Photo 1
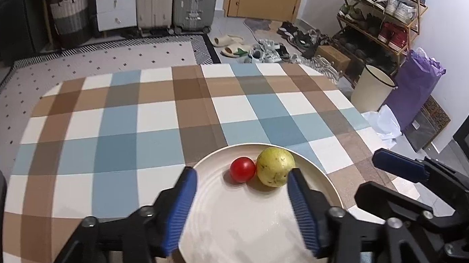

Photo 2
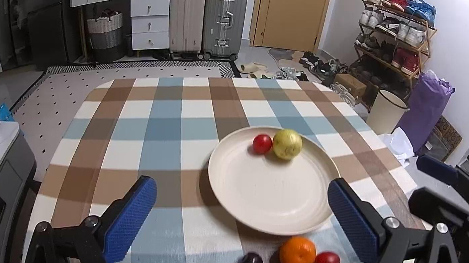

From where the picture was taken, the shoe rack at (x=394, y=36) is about 108.9cm away.
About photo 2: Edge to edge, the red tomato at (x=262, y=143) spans 3.2cm.
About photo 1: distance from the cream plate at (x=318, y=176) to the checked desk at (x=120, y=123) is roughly 29.9cm
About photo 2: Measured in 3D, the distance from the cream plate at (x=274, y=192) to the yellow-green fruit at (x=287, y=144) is 7.5cm.
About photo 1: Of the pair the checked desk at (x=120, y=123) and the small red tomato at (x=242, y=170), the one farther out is the checked desk.
